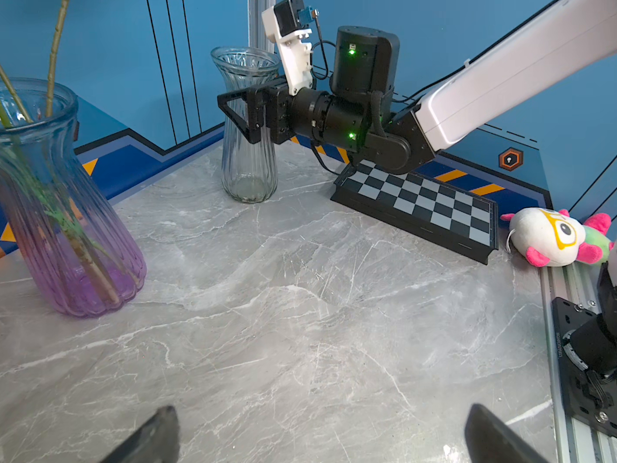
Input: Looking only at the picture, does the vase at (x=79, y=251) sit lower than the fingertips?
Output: No.
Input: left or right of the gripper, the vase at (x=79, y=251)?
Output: Left.
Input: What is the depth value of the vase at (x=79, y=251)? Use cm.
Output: About 30.6 cm.
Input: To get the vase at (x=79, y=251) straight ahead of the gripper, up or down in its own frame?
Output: Down.
